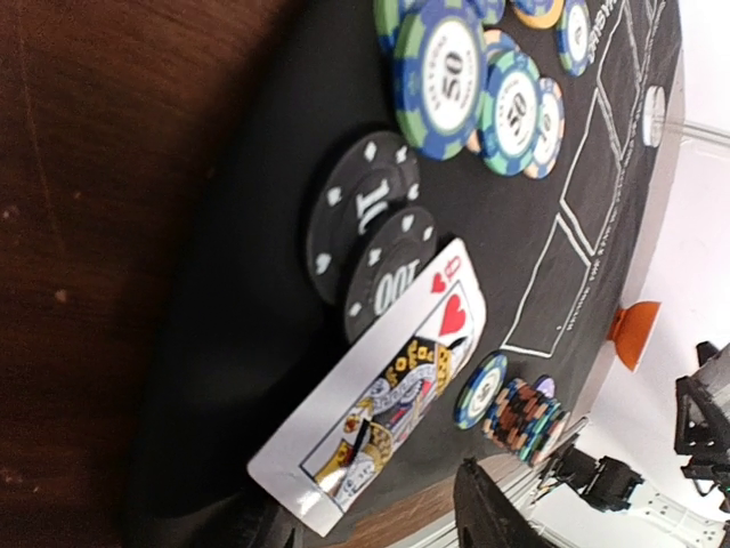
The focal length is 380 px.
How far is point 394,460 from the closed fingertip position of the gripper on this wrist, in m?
0.04

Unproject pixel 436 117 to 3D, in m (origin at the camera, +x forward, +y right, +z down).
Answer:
(0.077, 0.013, -0.036)

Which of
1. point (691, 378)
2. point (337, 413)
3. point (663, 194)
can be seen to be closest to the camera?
point (337, 413)

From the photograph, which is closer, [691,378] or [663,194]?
[691,378]

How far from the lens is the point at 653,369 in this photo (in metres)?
0.66

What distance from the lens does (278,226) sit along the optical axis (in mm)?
64

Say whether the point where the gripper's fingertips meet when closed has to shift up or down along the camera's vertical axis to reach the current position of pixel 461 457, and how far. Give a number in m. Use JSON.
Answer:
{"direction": "down", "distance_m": 0.038}

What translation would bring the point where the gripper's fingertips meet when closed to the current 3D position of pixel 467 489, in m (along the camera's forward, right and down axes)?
(-0.012, 0.021, -0.003)

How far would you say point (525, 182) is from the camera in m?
0.13

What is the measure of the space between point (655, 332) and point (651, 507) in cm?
38.6

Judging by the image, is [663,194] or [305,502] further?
[663,194]

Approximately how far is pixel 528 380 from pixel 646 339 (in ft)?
1.13

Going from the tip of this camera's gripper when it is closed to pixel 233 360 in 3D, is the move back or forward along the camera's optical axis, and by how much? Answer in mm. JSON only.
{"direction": "back", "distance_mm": 25}

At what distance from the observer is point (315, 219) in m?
0.07

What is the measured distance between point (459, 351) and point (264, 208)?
3.23 inches

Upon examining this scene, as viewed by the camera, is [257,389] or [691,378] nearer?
[257,389]

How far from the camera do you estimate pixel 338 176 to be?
0.212ft

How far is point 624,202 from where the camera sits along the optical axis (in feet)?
0.88

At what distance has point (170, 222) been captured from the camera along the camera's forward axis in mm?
58

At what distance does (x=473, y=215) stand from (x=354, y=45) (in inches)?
2.69

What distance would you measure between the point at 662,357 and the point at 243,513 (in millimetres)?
871

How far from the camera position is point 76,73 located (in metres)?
0.04

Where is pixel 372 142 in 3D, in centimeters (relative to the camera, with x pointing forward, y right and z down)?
(6.8, -0.1, -2.7)

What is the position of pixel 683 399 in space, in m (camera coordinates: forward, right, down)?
(0.244, 0.261, 0.096)

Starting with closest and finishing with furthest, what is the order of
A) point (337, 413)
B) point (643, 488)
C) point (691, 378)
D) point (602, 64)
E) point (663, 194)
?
point (337, 413) → point (602, 64) → point (691, 378) → point (643, 488) → point (663, 194)

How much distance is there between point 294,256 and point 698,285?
90.0cm

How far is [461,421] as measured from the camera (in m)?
0.16
